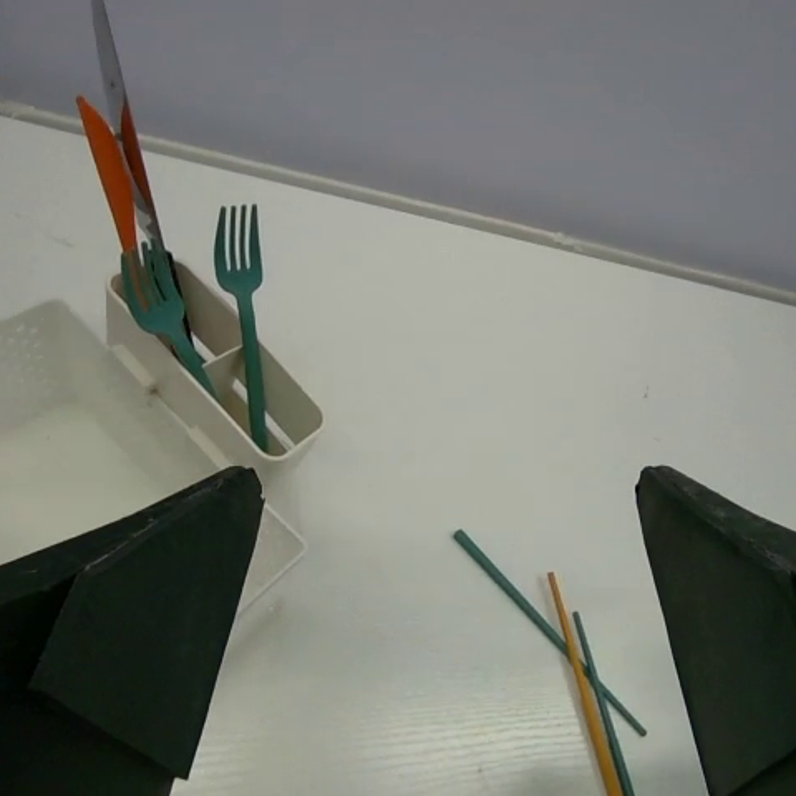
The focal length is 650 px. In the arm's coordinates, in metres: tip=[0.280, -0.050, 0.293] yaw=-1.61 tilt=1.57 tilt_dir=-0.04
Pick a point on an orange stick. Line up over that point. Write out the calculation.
Orange stick: at (594, 725)
Where the gripper would land: (280, 738)
Offset right in the picture ≈ 0.198 m
Offset up in the picture ≈ 0.022 m
Picture right, in the arm's axes = (cos(yaw), sin(yaw)) = (cos(-1.61), sin(-1.61)) = (-0.039, -0.999)
Picture up, in the arm's axes = (-sin(yaw), cos(yaw)) = (0.999, -0.039)
Move = offset right × picture right + offset up × picture up = 0.198 × (-0.039, -0.999) + 0.022 × (0.999, -0.039) = (0.014, -0.199) m
Goal = tip + move = (0.280, -0.050) + (0.014, -0.199) = (0.294, -0.249) m
Length of the move = √(0.014² + (-0.199)²) = 0.199 m
Lined up before moving (within 0.02 m)? 0.199 ≥ 0.02, so no
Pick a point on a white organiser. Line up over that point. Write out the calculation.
White organiser: at (67, 431)
Where the gripper would land: (280, 738)
Offset right in the picture ≈ -0.163 m
Offset up in the picture ≈ 0.161 m
Picture right, in the arm's axes = (cos(yaw), sin(yaw)) = (cos(-1.61), sin(-1.61)) = (-0.039, -0.999)
Picture up, in the arm's axes = (-sin(yaw), cos(yaw)) = (0.999, -0.039)
Move = offset right × picture right + offset up × picture up = -0.163 × (-0.039, -0.999) + 0.161 × (0.999, -0.039) = (0.167, 0.157) m
Goal = tip + move = (0.280, -0.050) + (0.167, 0.157) = (0.447, 0.107) m
Length of the move = √(0.167² + 0.157²) = 0.229 m
Lined up before moving (within 0.02 m)? 0.229 ≥ 0.02, so no
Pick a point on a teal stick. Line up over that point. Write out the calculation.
Teal stick: at (461, 538)
Where the gripper would land: (280, 738)
Offset right in the picture ≈ 0.103 m
Offset up in the picture ≈ 0.139 m
Picture right, in the arm's axes = (cos(yaw), sin(yaw)) = (cos(-1.61), sin(-1.61)) = (-0.039, -0.999)
Picture up, in the arm's axes = (-sin(yaw), cos(yaw)) = (0.999, -0.039)
Move = offset right × picture right + offset up × picture up = 0.103 × (-0.039, -0.999) + 0.139 × (0.999, -0.039) = (0.135, -0.108) m
Goal = tip + move = (0.280, -0.050) + (0.135, -0.108) = (0.415, -0.158) m
Length of the move = √(0.135² + (-0.108)²) = 0.173 m
Lined up before moving (within 0.02 m)? 0.173 ≥ 0.02, so no
